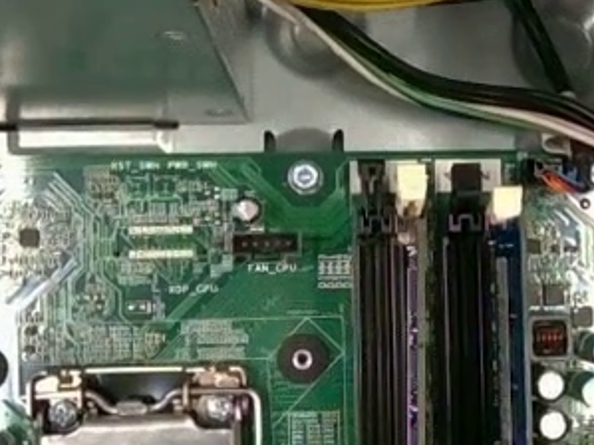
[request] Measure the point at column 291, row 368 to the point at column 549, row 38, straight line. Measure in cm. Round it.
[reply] 11 centimeters.
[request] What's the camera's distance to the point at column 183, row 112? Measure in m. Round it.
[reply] 0.19 meters.
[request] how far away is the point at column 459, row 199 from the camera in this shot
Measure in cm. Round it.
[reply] 18 centimeters.
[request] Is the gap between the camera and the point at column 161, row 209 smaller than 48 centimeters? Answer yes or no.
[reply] Yes.
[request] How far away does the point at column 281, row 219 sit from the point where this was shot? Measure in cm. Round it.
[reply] 19 centimeters.
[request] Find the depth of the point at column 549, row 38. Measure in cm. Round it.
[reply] 20 centimeters.
